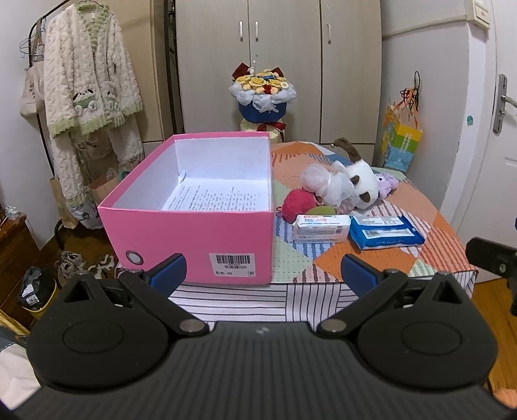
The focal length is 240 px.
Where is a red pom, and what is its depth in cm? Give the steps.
Position in the image: (299, 202)
Edges: (281, 214), (311, 193)
Span in pixels = sqrt((311 - 281)^2 + (214 - 193)^2) = 37 px
Actual span: about 6.0 cm
Distance = focal length * actual span / span in pixels = 240 * 6.0 / 37 = 38.9 cm
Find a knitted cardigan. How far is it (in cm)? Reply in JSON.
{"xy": [92, 92], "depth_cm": 78.2}
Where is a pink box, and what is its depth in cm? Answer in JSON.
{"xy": [198, 199], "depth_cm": 45.4}
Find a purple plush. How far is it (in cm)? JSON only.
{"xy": [386, 183], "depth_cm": 44.1}
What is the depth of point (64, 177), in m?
0.79
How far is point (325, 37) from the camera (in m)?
0.95
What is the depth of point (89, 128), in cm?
81.3
